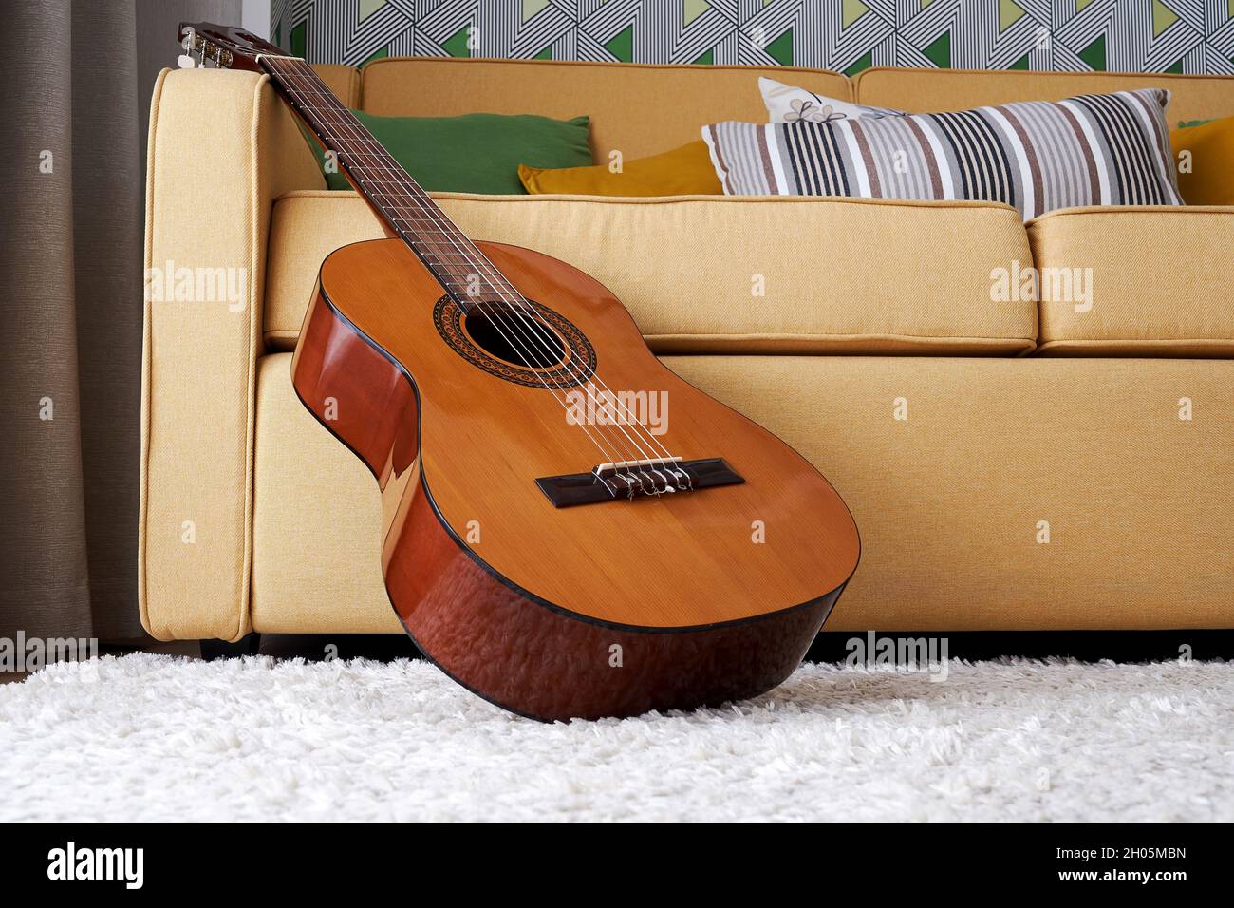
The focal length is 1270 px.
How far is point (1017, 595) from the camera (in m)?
1.27
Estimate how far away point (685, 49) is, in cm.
243.2
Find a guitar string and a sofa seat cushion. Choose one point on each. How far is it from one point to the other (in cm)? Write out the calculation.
Guitar string: at (493, 268), depth ≈ 122.8 cm
Sofa seat cushion: at (728, 266), depth ≈ 131.5 cm
Difference across the image ≈ 23.5 cm
Depth difference = 131.5 - 122.8 = 8.7 cm
Total distance = √(difference across the image² + depth difference²) = √(23.5² + 8.7²) = 25.1 cm
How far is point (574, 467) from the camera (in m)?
1.05
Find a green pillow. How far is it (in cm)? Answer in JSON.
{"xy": [476, 150], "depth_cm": 187.4}
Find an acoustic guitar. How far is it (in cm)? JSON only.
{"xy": [546, 459], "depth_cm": 105.3}
